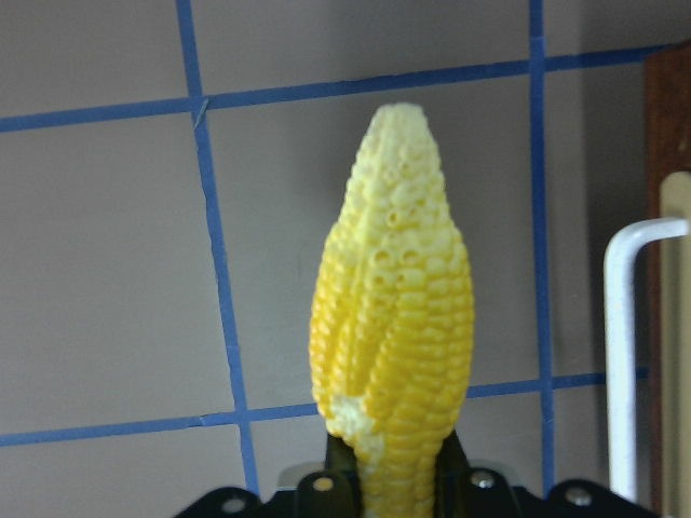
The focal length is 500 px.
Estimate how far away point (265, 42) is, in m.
0.348
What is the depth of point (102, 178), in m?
0.364
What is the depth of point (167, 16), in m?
0.344
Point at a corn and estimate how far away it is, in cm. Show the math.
Pixel: (392, 304)
Edge pixels: (312, 310), (473, 310)
Size in pixels = 473 - 312 = 161 px
True size ≈ 4.1 cm
Depth = focal length * true size / size in pixels = 500 * 4.1 / 161 = 12.7 cm
